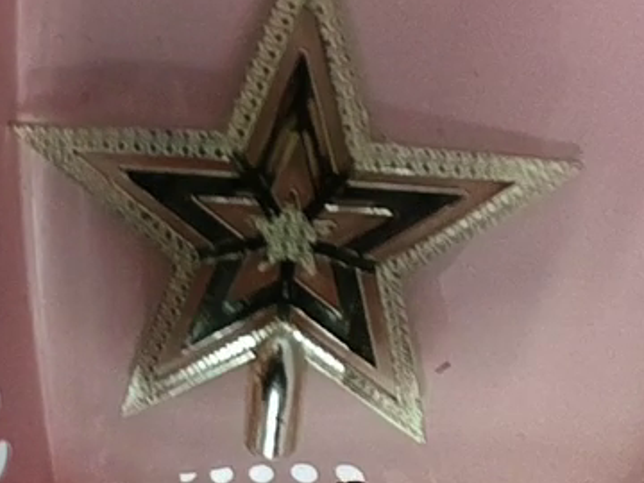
For the point at (108, 435) versus the point at (550, 188), the deeper object is the point at (108, 435).
The Euclidean distance from the point at (550, 188) to the point at (108, 435) measures eleven centimetres.
The depth of the point at (424, 174) is ten centimetres.
